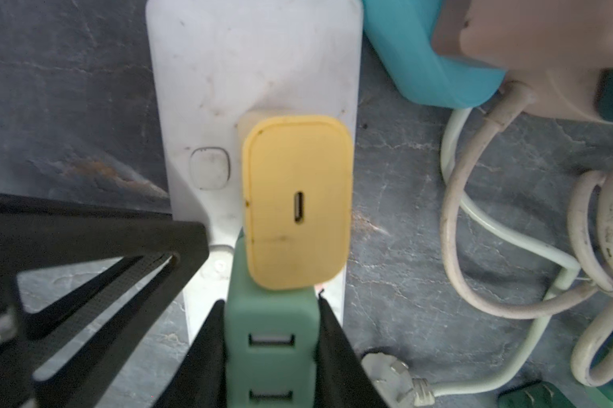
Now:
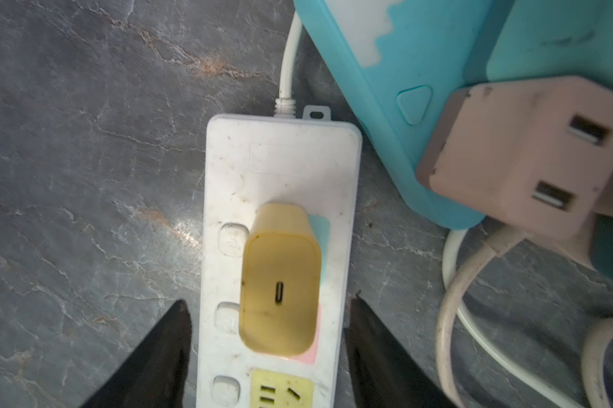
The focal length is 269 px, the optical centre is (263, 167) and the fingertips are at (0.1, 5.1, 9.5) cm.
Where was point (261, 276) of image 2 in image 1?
[272, 189]
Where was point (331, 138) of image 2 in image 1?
[326, 8]
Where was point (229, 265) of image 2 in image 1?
[209, 201]
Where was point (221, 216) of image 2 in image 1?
[188, 140]
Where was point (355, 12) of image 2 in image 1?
out of view
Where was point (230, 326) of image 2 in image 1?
[221, 271]
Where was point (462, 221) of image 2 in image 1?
[478, 93]
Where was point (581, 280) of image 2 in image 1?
[565, 141]
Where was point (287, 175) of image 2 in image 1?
[270, 69]
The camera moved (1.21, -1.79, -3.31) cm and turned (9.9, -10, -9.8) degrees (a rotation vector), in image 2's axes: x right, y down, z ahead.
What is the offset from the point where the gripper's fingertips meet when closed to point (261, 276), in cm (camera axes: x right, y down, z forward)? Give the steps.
In image 1: (272, 189)
Lens distortion: small
Without the rotation = (272, 189) rotated by (-9.9, 10, 9.8) degrees = (312, 243)
Disparity in x = 312 − 261 = 51 px
Pixels from centre = 312 − 263 = 49 px
Depth = (focal length × move right − pixels from centre × move ahead) / disparity = (269 × 1.21 − 49 × (-3.31)) / 51 = (325.49 − (-162.19)) / 51 = 487.68 / 51 = 9.6 cm
Right of the camera ≈ -0.1 cm
Down from the camera ≈ 3.6 cm
Offset = (right, down, depth) − fingertips = (-0.1, 3.6, 9.6) − (0.1, 5.1, 9.5) = (-0.2, -1.5, 0.1) cm
Between the fingers? maybe
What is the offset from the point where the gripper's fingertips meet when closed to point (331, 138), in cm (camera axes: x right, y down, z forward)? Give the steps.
In image 1: (326, 8)
Lens distortion: small
Without the rotation = (326, 8) rotated by (-9.9, 10, 9.8) degrees = (393, 74)
Disparity in y = 74 − 138 = -64 px
Pixels from centre = 74 − 167 = -93 px
Depth = (focal length × move down − pixels from centre × move ahead) / disparity = (269 × (-1.79) − (-93) × (-3.31)) / (-64) = (-481.51 − 307.83) / (-64) = -789.34 / (-64) = 12.3 cm
Right of the camera = (x − centre x) × depth / focal length = (331 − 263) × 12.3 / 269 = 3.1 cm
Down from the camera = (y − centre y) × depth / focal length = (138 − 167) × 12.3 / 269 = -1.3 cm
Offset = (right, down, depth) − fingertips = (3.1, -1.3, 12.3) − (0.1, 5.1, 9.5) = (3.0, -6.4, 2.8) cm
Between the fingers? no
